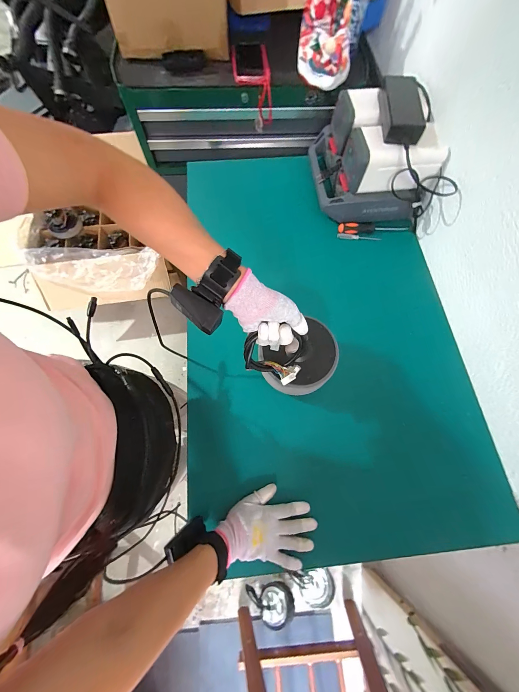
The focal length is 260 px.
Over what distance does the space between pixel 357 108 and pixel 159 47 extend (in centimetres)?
52.2

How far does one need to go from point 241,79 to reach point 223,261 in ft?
2.214

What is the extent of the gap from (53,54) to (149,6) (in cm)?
89.1

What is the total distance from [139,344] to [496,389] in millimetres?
1364

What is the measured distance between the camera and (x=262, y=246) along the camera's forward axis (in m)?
1.050

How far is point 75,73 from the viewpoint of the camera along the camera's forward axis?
1072 millimetres

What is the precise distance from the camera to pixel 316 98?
27.80 inches

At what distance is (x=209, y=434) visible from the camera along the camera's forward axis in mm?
529

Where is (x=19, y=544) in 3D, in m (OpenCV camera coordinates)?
(-0.142, 0.118, 0.155)

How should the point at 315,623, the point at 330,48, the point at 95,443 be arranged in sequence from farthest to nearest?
the point at 315,623, the point at 330,48, the point at 95,443

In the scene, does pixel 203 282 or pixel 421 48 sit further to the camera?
pixel 421 48

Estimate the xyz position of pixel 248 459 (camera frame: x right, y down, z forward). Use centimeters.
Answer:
(-2.1, 22.2, 51.0)

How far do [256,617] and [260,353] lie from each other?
3.797ft

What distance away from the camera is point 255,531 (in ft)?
1.410

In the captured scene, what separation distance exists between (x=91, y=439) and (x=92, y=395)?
0.306 feet

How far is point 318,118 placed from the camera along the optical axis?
2.468ft

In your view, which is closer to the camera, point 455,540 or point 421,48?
point 455,540

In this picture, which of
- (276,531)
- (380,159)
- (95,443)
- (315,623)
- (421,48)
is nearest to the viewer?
(95,443)

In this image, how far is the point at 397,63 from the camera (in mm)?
725

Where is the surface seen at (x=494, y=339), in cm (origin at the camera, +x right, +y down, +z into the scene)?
(45.0, -1.3, 50.0)

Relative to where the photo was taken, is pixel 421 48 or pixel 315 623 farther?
pixel 315 623

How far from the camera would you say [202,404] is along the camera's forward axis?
1.778 feet

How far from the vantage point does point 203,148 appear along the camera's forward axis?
2.680ft
